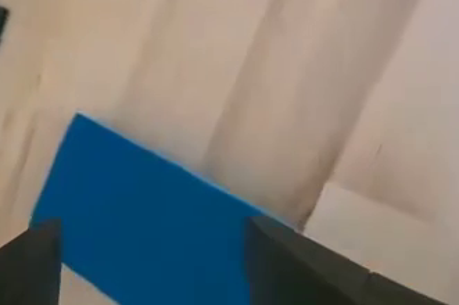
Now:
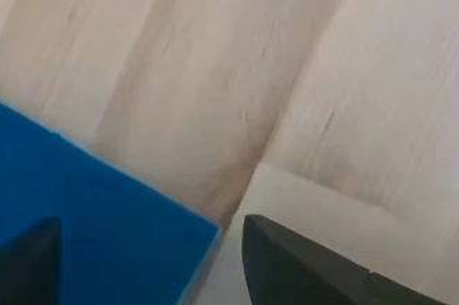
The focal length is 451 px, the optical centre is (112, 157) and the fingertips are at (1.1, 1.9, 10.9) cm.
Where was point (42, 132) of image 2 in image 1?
[163, 163]
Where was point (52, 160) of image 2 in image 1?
[173, 182]
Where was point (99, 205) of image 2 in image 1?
[209, 214]
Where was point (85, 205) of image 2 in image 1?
[198, 214]
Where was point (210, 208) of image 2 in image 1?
[290, 216]
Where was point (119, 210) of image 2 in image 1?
[224, 217]
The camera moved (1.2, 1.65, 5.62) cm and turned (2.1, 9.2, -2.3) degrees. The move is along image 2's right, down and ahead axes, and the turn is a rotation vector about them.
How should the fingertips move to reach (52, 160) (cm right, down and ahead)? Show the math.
Match in image 1: (173, 182)
Lens distortion: small
Without the rotation = (173, 182) rotated by (-2.1, -9.2, 2.3) degrees = (99, 199)
Disparity in x = 99 - 52 = 47 px
Pixels from centre = 99 - 112 = -13 px
Depth = (focal length * move right - pixels from centre * move ahead) / disparity = (451 * 1.2 - (-13) * 5.62) / 47 = (541.2 - (-73.06)) / 47 = 614.26 / 47 = 13.1 cm
Right of the camera = (x - centre x) * depth / focal length = (52 - 112) * 13.1 / 451 = -1.7 cm
Down from the camera = (y - centre y) * depth / focal length = (160 - 157) * 13.1 / 451 = 0.1 cm
Offset = (right, down, depth) - fingertips = (-1.7, 0.1, 13.1) - (1.1, 1.9, 10.9) = (-2.8, -1.8, 2.2) cm
Between the fingers? no
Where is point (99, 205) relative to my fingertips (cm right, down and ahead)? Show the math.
Match in image 1: (209, 214)
Lens distortion: small
Without the rotation = (209, 214) rotated by (-2.1, -9.2, 2.3) degrees = (133, 232)
Disparity in x = 133 - 99 = 34 px
Pixels from centre = 133 - 112 = 21 px
Depth = (focal length * move right - pixels from centre * move ahead) / disparity = (451 * 1.2 - 21 * 5.62) / 34 = (541.2 - 118.02) / 34 = 423.18 / 34 = 12.4 cm
Right of the camera = (x - centre x) * depth / focal length = (99 - 112) * 12.4 / 451 = -0.4 cm
Down from the camera = (y - centre y) * depth / focal length = (205 - 157) * 12.4 / 451 = 1.3 cm
Offset = (right, down, depth) - fingertips = (-0.4, 1.3, 12.4) - (1.1, 1.9, 10.9) = (-1.5, -0.6, 1.5) cm
Between the fingers? no
